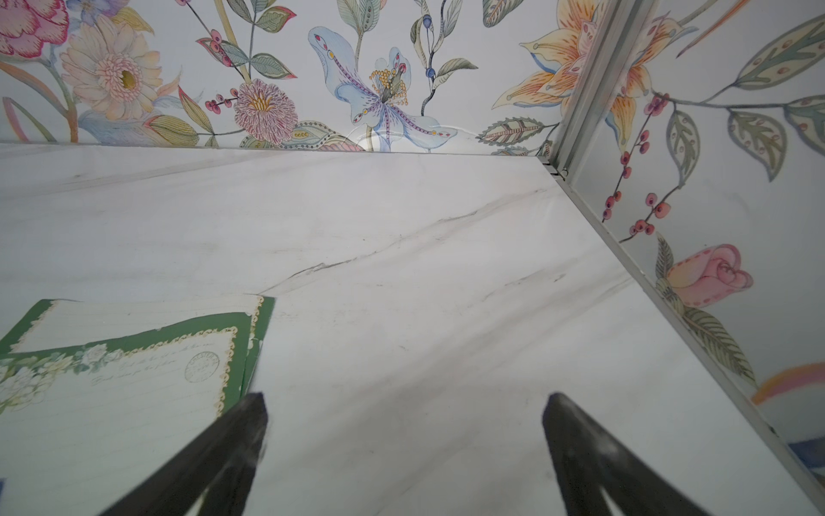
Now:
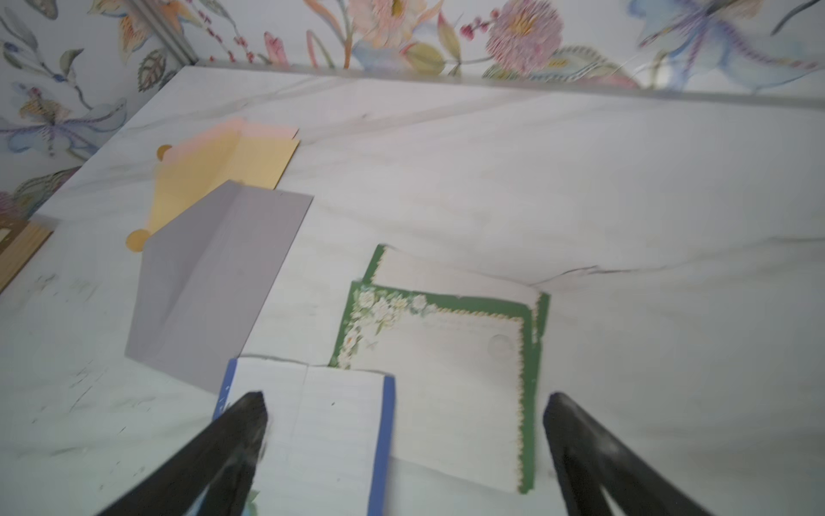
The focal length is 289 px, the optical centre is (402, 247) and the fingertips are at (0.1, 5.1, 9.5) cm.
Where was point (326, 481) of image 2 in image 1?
out of view
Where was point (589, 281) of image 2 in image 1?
[315, 276]
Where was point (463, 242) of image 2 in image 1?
[181, 273]
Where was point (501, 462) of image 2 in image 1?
out of view
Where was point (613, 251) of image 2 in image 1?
[338, 249]
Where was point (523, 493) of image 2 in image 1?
out of view
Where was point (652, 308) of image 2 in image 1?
[367, 283]
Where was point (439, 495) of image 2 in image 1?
out of view
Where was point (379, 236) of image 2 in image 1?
[53, 292]
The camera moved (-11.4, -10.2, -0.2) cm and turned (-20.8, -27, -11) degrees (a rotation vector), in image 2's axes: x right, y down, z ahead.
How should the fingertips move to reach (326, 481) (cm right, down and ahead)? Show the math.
Match in image 1: out of view, so can't triangulate
Depth by eye ~ 22.6 cm
Right of the camera ~ -6.0 cm
Down from the camera ~ 17.1 cm
Offset = (right, down, depth) - fingertips = (-6.0, 17.1, 22.6) - (0.1, 5.1, 9.5) = (-6.1, 12.0, 13.1) cm
Between the fingers? no
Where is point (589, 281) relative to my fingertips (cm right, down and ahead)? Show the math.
Match in image 1: (315, 276)
Lens distortion: small
Corrected for the turn = (315, 276) rotated by (20.8, 27, 11) degrees = (461, 164)
Shift in x = 461 - 589 = -128 px
Pixels from centre = 461 - 402 = 59 px
Depth = (focal length * move right - pixels from centre * move ahead) / shift = (289 * (-11.4) - 59 * (-0.2)) / (-128) = (-3294.6 - (-11.8)) / (-128) = -3282.8 / (-128) = 25.6 cm
Right of the camera ~ 16.6 cm
Down from the camera ~ 2.8 cm
Offset = (right, down, depth) - fingertips = (16.6, 2.8, 25.6) - (0.1, 5.1, 9.5) = (16.5, -2.3, 16.1) cm
Between the fingers? no
